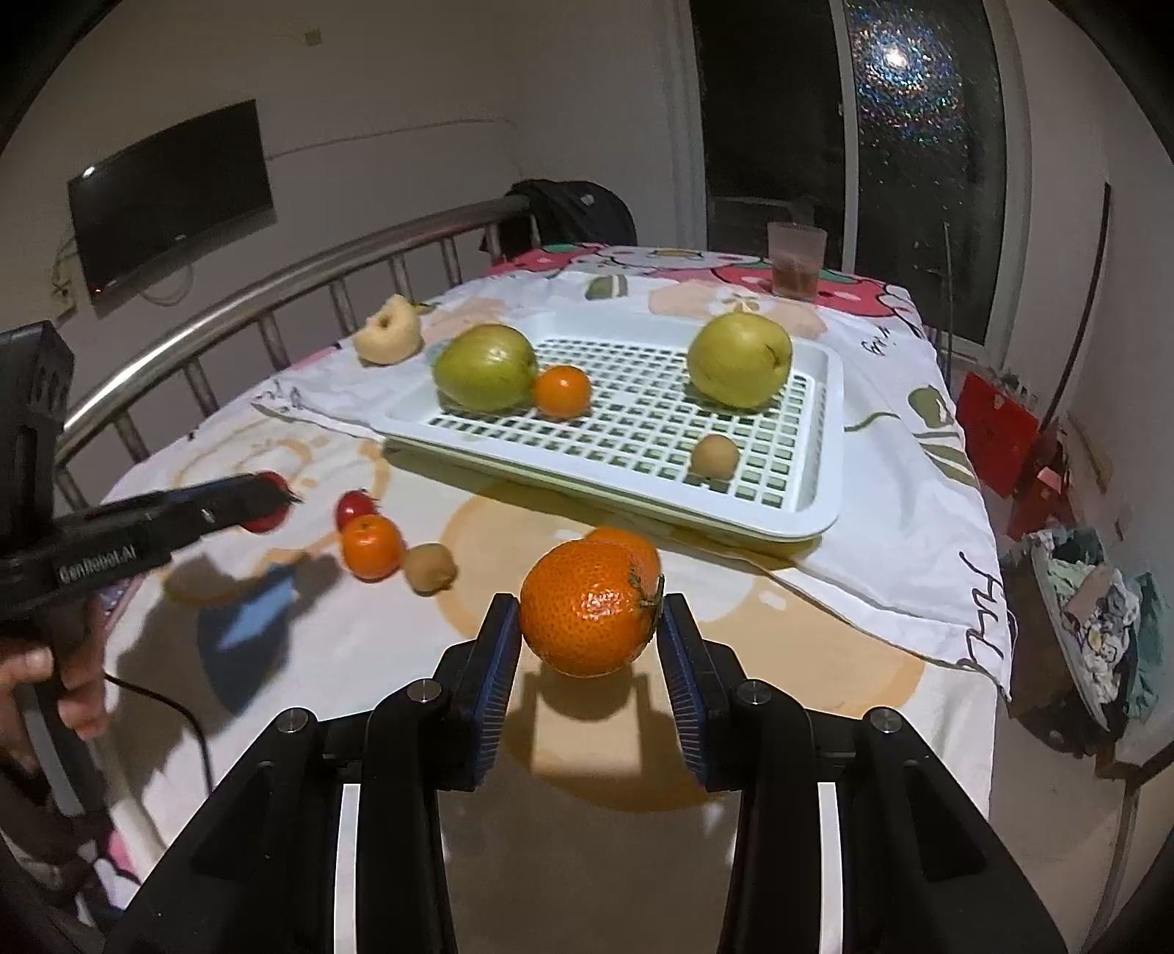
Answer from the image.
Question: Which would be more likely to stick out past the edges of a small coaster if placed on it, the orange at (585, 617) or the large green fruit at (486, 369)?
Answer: the large green fruit

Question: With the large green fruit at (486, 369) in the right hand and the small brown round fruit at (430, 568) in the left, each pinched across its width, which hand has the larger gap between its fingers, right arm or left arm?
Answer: right arm

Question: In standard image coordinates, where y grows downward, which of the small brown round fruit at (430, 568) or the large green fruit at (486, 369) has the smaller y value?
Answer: the large green fruit

